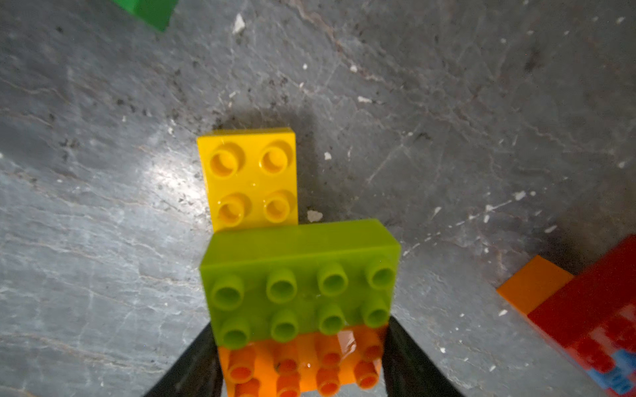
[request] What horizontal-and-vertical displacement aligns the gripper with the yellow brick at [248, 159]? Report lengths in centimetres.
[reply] left 1.9 and up 6.7
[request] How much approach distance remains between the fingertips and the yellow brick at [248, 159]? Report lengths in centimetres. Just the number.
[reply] 0.6
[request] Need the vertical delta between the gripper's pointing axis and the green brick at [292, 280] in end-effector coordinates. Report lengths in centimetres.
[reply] up 3.7
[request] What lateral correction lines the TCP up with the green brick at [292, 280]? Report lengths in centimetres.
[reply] left 0.5
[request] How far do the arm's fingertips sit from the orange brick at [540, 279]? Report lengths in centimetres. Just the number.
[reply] 13.8
